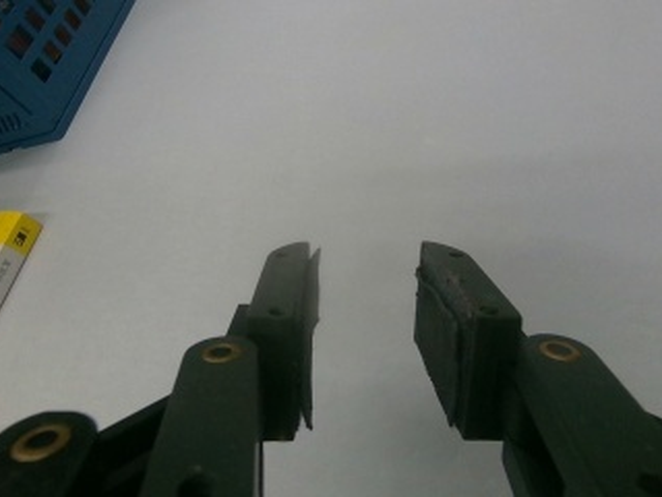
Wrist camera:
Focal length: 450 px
Input: How much farther than the spot at pixel (443, 274) is the spot at pixel (478, 102) from the camera?
1: 0.270 m
2: 0.101 m
3: 0.165 m
Output: 2: 0.101 m
Input: The spot at pixel (230, 212): how much farther than the spot at pixel (636, 241)?
1: 0.066 m
2: 0.138 m
Output: 1: 0.066 m
Input: What's the distance to the spot at pixel (580, 121) from the camera position?
1: 0.168 m
2: 0.100 m
Output: 1: 0.168 m
Input: Which of the spot at pixel (278, 148) and the spot at pixel (572, 251) is at the front, depth-wise?
1: the spot at pixel (278, 148)
2: the spot at pixel (572, 251)
Output: 2: the spot at pixel (572, 251)
Input: How far from the spot at pixel (230, 212) is the spot at pixel (636, 241)?
1: 0.222 m
2: 0.156 m
Output: 2: 0.156 m
